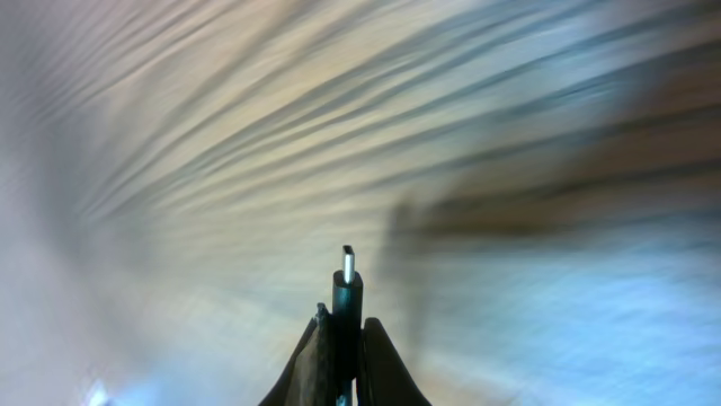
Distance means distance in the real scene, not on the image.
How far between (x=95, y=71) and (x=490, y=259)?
188 mm

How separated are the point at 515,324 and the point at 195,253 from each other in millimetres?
156

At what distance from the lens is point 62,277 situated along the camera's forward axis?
15.86 inches

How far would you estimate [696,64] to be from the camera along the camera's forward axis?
5.8cm

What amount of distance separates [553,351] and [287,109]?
10.0 cm

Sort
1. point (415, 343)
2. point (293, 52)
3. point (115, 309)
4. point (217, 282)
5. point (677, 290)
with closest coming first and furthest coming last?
point (677, 290) < point (293, 52) < point (415, 343) < point (217, 282) < point (115, 309)

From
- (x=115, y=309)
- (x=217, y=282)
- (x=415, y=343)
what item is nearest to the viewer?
(x=415, y=343)

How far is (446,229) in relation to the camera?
0.10 metres

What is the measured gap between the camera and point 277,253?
147 mm

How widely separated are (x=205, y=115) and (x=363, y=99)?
0.07 m

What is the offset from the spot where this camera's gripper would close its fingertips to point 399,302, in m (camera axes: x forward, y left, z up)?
(0.025, -0.014, 0.002)

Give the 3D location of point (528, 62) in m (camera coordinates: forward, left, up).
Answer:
(0.071, -0.034, 0.027)

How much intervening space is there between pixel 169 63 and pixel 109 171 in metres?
0.11

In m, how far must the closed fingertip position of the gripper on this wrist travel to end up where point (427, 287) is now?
0.03

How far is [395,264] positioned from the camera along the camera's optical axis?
113 mm

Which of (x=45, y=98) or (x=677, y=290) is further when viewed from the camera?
(x=45, y=98)

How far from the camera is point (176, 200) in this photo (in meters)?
0.17

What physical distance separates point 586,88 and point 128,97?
17.2 cm

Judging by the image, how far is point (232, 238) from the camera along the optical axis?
0.16m

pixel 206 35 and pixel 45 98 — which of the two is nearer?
pixel 206 35

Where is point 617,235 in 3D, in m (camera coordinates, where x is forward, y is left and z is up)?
(0.075, -0.054, -0.007)

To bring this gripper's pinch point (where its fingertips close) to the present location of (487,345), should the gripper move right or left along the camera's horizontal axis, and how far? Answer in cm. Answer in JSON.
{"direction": "right", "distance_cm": 3.8}

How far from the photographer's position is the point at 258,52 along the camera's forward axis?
0.11 m

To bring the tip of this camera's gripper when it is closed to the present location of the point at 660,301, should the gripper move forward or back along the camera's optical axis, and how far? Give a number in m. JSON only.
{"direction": "back", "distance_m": 0.019}

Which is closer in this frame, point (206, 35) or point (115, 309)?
point (206, 35)

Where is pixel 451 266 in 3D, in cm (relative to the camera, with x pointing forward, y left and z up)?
(10.2, -2.6, -1.8)

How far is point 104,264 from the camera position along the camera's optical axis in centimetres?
29.1
